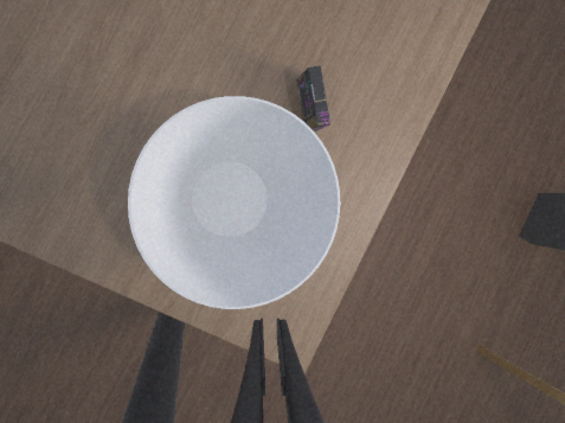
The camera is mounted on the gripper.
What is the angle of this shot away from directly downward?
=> 15 deg
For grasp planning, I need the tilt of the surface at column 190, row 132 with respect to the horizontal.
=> 66 deg
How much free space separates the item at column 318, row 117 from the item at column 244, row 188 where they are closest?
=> 0.058 metres
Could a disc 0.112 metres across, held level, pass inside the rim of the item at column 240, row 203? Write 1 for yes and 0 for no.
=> 1
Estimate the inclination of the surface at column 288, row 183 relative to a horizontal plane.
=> 60 deg
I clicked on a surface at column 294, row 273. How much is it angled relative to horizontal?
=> 72 deg
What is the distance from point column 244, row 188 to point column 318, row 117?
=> 0.146 metres
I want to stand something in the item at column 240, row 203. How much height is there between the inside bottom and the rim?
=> 0.123 metres
